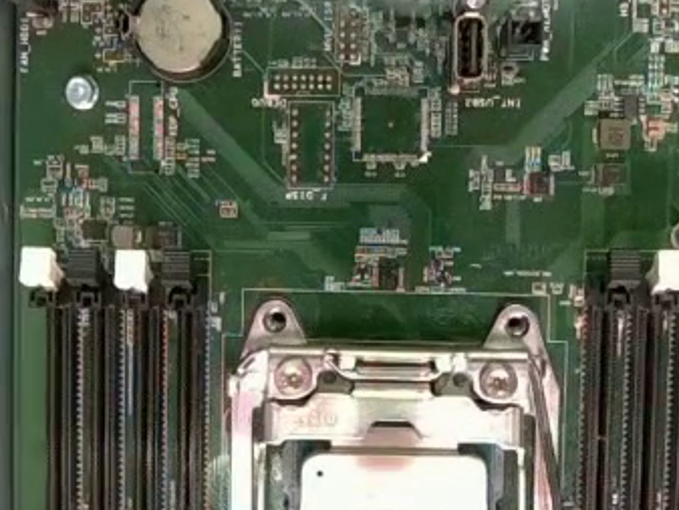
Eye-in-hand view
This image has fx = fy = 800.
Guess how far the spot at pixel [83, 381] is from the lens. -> 18.8 cm.
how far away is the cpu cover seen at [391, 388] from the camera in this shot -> 18.0 cm.
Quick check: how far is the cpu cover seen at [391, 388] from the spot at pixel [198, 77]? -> 8.4 cm.
